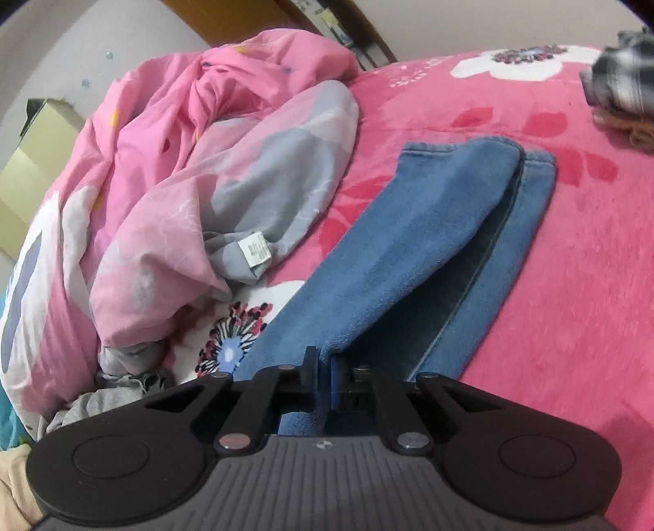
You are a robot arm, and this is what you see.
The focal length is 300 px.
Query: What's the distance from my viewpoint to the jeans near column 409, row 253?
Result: about 6.9 in
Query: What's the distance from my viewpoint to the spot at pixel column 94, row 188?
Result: about 16.1 in
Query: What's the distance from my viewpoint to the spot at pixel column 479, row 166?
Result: about 8.0 in
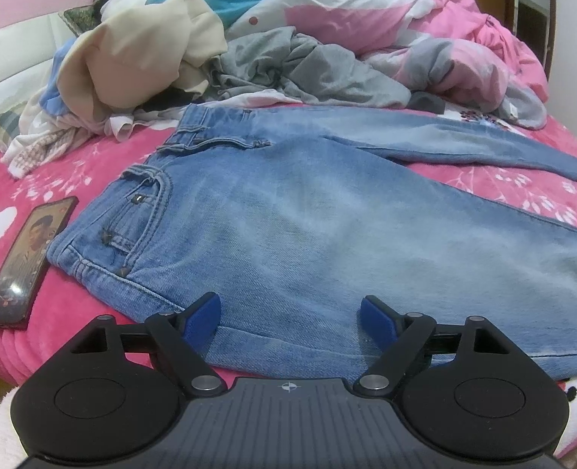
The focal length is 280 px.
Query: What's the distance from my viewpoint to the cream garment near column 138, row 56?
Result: about 13.3 in
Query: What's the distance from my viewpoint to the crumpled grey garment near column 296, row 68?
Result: about 18.6 in
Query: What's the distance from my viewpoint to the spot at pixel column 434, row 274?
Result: about 6.6 in
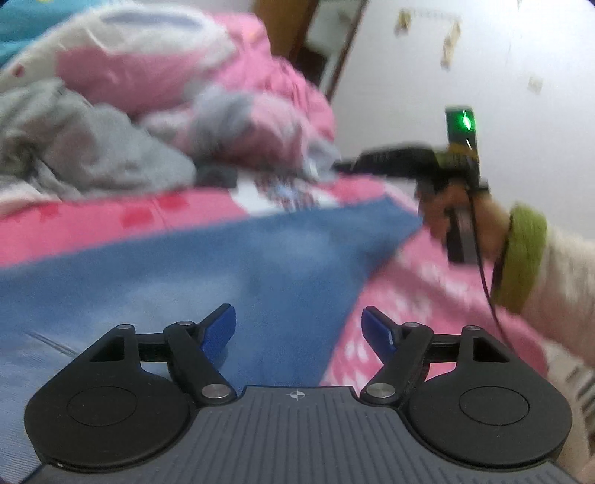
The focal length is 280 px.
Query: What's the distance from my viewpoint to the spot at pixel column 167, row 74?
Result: about 15.3 in
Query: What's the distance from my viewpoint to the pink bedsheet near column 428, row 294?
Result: about 13.0 in
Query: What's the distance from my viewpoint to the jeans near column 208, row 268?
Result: about 9.3 in
